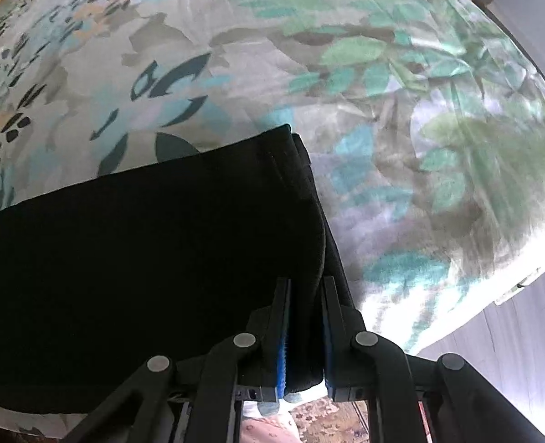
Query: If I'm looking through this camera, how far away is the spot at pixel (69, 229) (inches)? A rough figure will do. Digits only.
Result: 6
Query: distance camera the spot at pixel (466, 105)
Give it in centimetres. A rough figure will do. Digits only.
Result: 17
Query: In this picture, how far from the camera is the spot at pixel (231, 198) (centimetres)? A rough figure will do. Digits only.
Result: 14
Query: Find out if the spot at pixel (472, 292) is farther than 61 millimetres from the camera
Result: Yep
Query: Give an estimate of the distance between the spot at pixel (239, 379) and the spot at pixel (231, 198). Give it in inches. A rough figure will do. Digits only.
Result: 4
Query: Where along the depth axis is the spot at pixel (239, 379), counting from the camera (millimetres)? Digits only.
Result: 68
